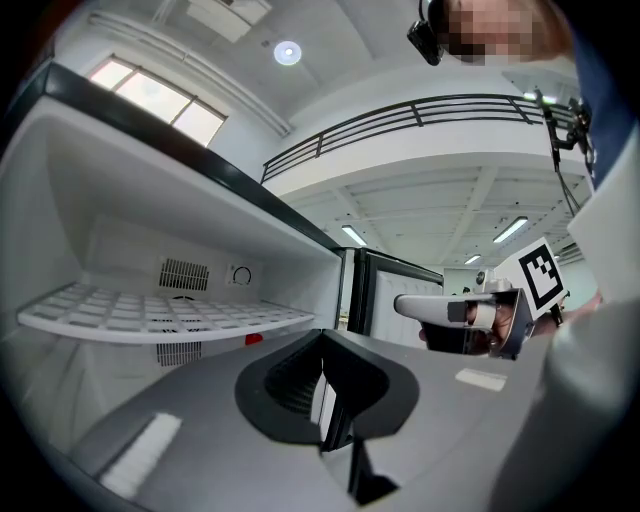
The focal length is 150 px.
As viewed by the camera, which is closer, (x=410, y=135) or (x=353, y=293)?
(x=353, y=293)

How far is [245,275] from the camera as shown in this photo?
0.322 meters

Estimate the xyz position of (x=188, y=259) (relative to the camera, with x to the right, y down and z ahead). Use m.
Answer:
(-0.234, 0.008, 0.217)

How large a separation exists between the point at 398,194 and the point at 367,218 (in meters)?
0.792

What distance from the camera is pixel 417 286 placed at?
0.358 m

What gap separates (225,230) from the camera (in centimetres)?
15.6

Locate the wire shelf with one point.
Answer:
[151,315]

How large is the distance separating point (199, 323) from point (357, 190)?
2404 mm

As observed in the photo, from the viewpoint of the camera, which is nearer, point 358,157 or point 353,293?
point 353,293

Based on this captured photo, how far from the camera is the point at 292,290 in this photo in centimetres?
30.6

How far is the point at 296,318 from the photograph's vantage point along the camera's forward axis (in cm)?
22.7

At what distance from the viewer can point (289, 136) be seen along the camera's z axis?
323.8 cm

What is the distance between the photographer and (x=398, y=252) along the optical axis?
14.654 feet

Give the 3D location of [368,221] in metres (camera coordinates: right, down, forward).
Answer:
(1.011, -0.714, 3.076)

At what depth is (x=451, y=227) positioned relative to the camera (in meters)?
2.452

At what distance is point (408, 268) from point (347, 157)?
185.2 cm

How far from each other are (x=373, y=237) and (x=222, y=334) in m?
3.810

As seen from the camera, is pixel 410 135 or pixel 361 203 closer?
pixel 410 135
